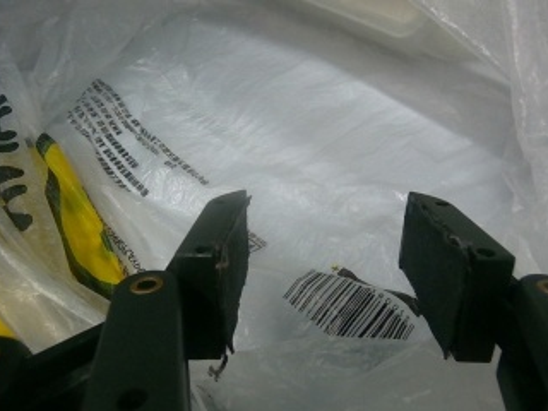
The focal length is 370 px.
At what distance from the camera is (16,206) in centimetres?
13.0

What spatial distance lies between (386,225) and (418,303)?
0.046m

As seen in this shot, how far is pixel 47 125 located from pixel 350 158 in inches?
5.67

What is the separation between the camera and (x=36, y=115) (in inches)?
6.69

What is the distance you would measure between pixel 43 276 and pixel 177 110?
12.0cm

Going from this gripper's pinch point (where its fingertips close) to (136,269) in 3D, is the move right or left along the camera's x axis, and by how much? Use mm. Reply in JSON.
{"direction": "left", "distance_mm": 64}

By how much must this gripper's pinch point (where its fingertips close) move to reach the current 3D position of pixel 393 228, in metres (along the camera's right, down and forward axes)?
(0.032, 0.002, 0.028)

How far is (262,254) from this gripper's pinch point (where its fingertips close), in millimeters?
33

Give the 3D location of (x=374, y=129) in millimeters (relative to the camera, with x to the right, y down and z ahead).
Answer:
(49, -38, 181)

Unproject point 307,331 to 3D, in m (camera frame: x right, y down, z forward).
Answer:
(0.010, 0.039, 0.114)

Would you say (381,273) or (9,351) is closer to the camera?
(9,351)

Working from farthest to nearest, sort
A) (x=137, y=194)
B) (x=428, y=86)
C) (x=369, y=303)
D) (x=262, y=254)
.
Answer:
(x=428, y=86), (x=137, y=194), (x=262, y=254), (x=369, y=303)

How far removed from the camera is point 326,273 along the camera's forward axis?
12.9 cm

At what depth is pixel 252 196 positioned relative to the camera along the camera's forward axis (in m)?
0.157

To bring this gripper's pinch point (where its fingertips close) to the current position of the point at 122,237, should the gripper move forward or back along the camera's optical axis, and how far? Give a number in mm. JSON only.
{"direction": "forward", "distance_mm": 36}

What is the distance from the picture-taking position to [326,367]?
0.101 metres

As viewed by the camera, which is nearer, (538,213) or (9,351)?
(9,351)

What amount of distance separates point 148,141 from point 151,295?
0.431 ft

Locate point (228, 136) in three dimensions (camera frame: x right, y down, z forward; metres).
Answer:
(-0.022, -0.034, 0.183)

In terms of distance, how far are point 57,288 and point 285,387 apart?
0.067 m

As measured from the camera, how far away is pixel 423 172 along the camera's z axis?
16.1 centimetres

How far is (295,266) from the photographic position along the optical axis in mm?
132

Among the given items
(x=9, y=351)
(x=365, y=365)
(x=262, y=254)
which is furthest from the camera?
(x=262, y=254)

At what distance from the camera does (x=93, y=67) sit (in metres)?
0.211

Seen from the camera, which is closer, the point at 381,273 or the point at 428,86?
the point at 381,273

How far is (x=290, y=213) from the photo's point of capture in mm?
149

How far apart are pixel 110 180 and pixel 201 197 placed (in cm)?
4.4
